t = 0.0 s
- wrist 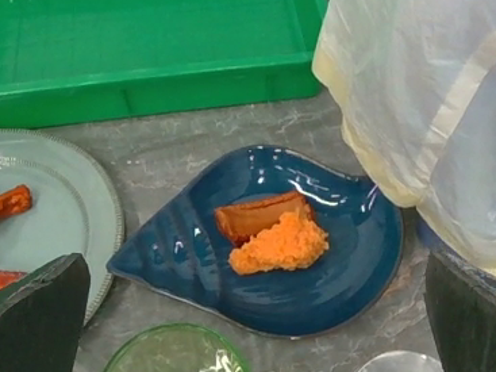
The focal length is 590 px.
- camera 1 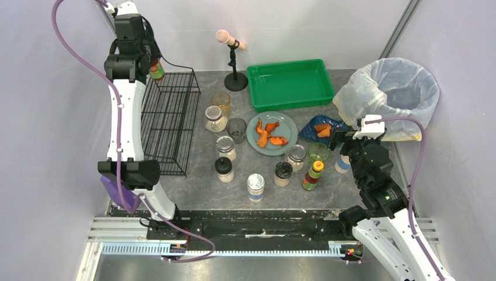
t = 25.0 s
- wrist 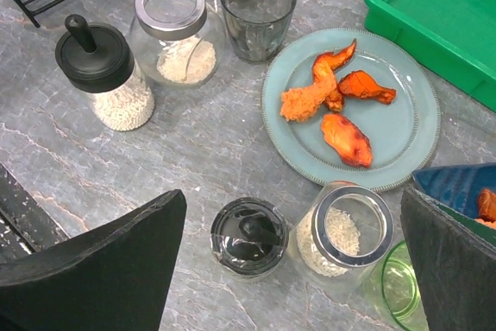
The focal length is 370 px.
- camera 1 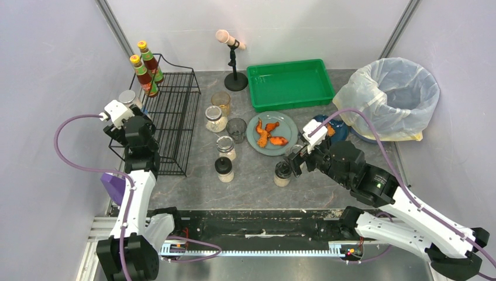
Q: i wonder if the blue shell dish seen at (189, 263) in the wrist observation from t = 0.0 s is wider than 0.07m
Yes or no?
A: Yes
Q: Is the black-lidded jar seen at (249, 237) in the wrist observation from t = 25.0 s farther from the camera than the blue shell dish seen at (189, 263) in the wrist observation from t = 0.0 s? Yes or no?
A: No
